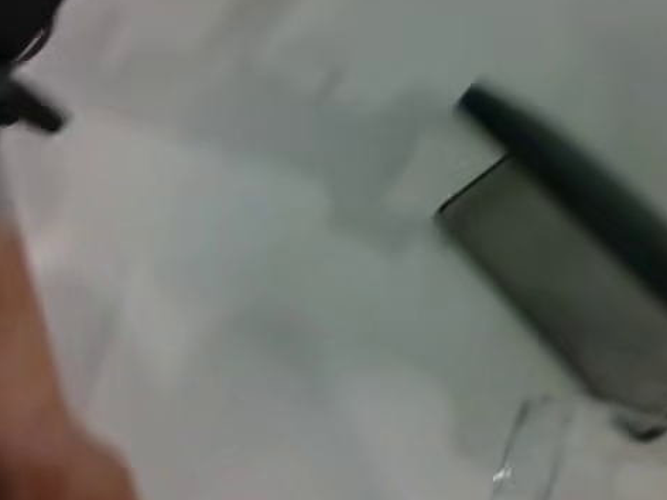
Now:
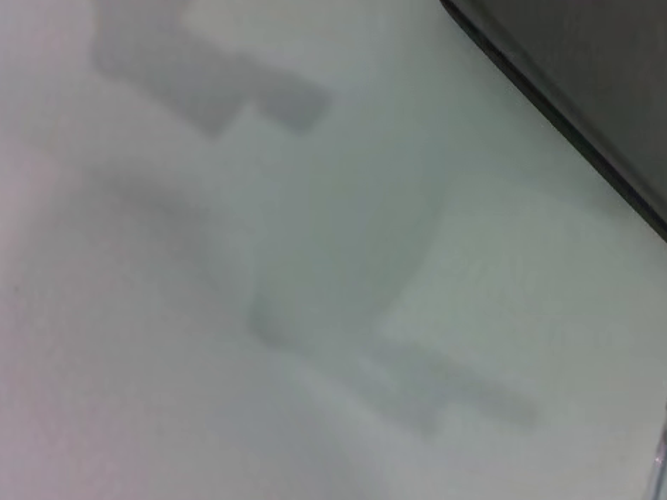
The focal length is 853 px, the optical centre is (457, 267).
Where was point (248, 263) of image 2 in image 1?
[319, 362]
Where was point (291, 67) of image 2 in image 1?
[358, 260]
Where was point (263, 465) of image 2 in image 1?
[311, 474]
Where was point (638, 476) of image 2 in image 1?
[518, 481]
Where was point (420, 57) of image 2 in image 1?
[426, 257]
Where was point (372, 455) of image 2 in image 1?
[373, 469]
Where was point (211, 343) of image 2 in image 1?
[292, 406]
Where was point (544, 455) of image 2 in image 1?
[469, 469]
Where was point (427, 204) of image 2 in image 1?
[420, 332]
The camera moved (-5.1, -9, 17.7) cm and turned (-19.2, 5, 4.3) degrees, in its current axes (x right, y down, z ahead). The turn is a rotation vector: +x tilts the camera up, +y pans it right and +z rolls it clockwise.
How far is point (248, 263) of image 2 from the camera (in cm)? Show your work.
Same point in image 1: (319, 362)
Lens distortion: small
Without the rotation = (319, 362) rotated by (19.2, -5, -4.3) degrees = (234, 85)
Parallax in y = 85 - 263 = -178 px
Pixels from centre = 85 - 267 = -182 px
Depth = (focal length * move down - pixels from centre * move ahead) / parallax = (853 * (-9) - (-182) * 17.7) / (-178) = (-7677 - (-3221.4)) / (-178) = -4455.6 / (-178) = 25.0 cm
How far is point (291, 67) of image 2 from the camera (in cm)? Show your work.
Same point in image 1: (358, 260)
Lens distortion: small
Without the rotation = (358, 260) rotated by (19.2, -5, -4.3) degrees = (261, -29)
Parallax in y = -29 - 67 = -96 px
Pixels from centre = -29 - 267 = -296 px
Depth = (focal length * move down - pixels from centre * move ahead) / parallax = (853 * (-9) - (-296) * 17.7) / (-96) = (-7677 - (-5239.2)) / (-96) = -2437.8 / (-96) = 25.4 cm
